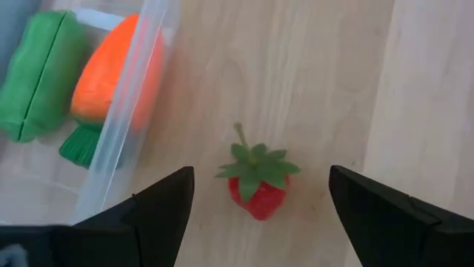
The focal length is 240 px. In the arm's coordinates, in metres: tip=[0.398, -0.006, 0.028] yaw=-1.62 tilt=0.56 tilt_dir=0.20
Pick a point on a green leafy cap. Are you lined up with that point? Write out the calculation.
Green leafy cap: at (258, 180)
Going straight down, the gripper lands at: (262, 175)
Offset right in the picture: about -0.002 m
Offset up in the picture: about -0.003 m
Picture right, in the arm's axes = (cos(yaw), sin(yaw)) = (cos(-1.62), sin(-1.62)) = (-0.049, -0.999)
Picture up, in the arm's axes = (-sin(yaw), cos(yaw)) = (0.999, -0.049)
Move = offset right * picture right + offset up * picture up = -0.002 * (-0.049, -0.999) + (-0.003) * (0.999, -0.049) = (-0.003, 0.002) m
Target = tip + move = (0.398, -0.006) + (-0.003, 0.002) = (0.395, -0.004) m
Length of the move = sqrt((-0.003)^2 + 0.002^2) = 0.004 m
Lined up (within 0.02 m)? 0.004 < 0.02, so yes
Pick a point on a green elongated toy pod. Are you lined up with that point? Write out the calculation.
Green elongated toy pod: at (33, 70)
Going straight down, the gripper lands at: (262, 175)
Offset right in the picture: about -0.133 m
Offset up in the picture: about 0.061 m
Picture right, in the arm's axes = (cos(yaw), sin(yaw)) = (cos(-1.62), sin(-1.62)) = (-0.049, -0.999)
Picture up, in the arm's axes = (-sin(yaw), cos(yaw)) = (0.999, -0.049)
Move = offset right * picture right + offset up * picture up = -0.133 * (-0.049, -0.999) + 0.061 * (0.999, -0.049) = (0.067, 0.130) m
Target = tip + move = (0.398, -0.006) + (0.067, 0.130) = (0.465, 0.124) m
Length of the move = sqrt(0.067^2 + 0.130^2) = 0.146 m
Lined up (within 0.02 m)? 0.146 >= 0.02, so no
